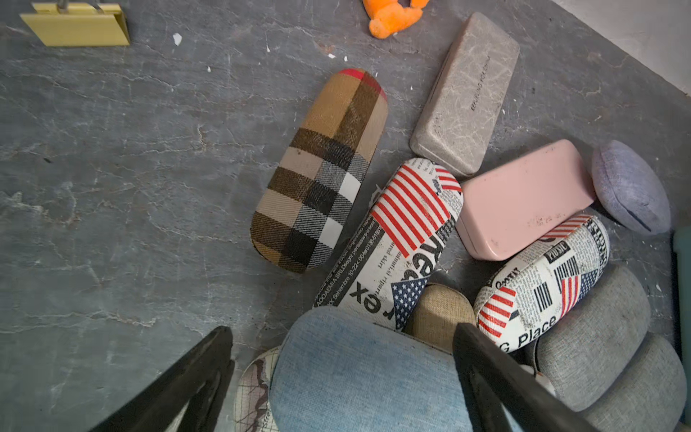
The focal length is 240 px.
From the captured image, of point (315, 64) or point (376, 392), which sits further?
point (315, 64)

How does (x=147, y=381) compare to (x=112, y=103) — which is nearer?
(x=147, y=381)

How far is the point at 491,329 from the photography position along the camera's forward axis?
18.4 cm

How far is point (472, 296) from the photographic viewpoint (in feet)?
0.714

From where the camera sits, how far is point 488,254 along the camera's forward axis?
203 millimetres

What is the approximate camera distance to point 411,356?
0.124m

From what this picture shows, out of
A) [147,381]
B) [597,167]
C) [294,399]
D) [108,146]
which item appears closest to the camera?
[294,399]

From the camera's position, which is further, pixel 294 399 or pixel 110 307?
pixel 110 307

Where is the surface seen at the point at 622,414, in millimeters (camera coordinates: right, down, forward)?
(221, 155, 192)

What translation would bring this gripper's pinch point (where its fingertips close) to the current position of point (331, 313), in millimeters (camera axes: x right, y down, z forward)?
(-7, 3, 33)

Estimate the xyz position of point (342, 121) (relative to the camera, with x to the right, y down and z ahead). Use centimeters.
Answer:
(-0.2, -5.9, 18.1)

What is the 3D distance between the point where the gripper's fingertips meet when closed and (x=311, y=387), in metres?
0.038

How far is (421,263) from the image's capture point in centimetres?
17.1

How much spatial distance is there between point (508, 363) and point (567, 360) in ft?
0.626

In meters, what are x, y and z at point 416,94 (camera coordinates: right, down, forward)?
(0.076, -0.111, 0.255)

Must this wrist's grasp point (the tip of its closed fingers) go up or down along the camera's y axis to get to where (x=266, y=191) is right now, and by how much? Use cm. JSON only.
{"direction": "up", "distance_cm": 6.0}

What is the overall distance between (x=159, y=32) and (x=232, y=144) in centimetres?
10.8

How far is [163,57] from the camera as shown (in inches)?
7.69

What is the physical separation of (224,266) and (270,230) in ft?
0.162

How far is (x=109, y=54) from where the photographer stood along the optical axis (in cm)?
18.6

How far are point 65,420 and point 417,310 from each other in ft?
0.719

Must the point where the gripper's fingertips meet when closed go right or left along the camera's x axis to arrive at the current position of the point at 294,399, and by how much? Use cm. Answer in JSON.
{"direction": "left", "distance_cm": 2.4}

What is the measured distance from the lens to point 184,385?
0.067 meters

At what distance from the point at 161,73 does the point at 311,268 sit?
7.42 inches

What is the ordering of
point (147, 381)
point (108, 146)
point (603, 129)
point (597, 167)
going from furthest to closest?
point (603, 129), point (597, 167), point (108, 146), point (147, 381)

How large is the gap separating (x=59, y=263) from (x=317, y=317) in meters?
0.169

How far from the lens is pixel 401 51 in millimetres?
262
